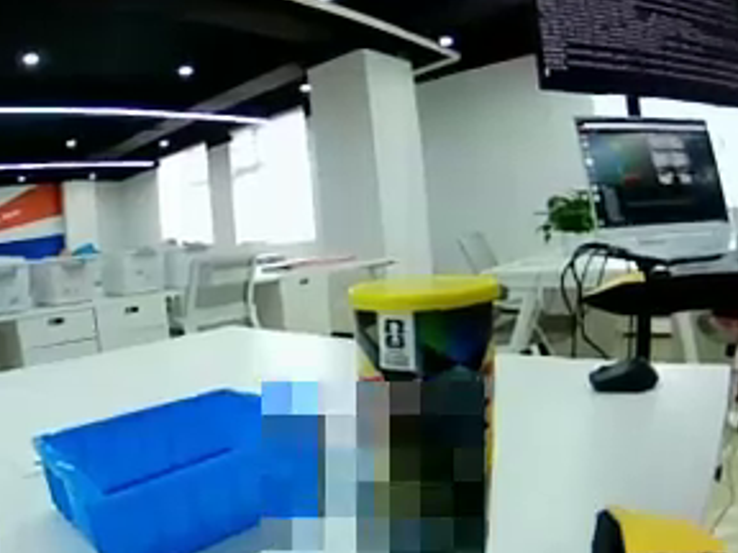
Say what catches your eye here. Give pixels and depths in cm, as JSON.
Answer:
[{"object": "tall cylindrical chip container", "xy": [424, 472], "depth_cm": 22.3}, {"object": "shallow blue plastic box", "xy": [155, 485], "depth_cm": 32.9}]

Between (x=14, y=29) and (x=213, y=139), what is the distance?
317.6cm

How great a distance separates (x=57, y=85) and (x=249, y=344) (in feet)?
15.813

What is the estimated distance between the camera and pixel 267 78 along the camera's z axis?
5.546 meters

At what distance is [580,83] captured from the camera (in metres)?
0.849

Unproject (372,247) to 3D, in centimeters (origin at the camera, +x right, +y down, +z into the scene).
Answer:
(3.5, -25.9, 476.5)

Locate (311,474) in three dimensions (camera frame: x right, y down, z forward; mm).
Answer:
(-47, 176, 453)

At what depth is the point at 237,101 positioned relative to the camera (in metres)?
5.833

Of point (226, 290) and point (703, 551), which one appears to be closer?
point (703, 551)

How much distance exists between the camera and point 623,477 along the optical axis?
434mm

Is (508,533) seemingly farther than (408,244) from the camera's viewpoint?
No

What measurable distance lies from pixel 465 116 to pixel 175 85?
3127mm

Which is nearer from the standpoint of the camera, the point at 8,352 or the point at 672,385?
the point at 672,385

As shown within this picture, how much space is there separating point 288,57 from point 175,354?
4.755 metres

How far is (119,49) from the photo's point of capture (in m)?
4.174

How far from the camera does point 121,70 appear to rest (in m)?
4.629

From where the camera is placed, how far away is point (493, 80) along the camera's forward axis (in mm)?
5187

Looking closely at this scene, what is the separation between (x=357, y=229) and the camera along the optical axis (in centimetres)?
486.6
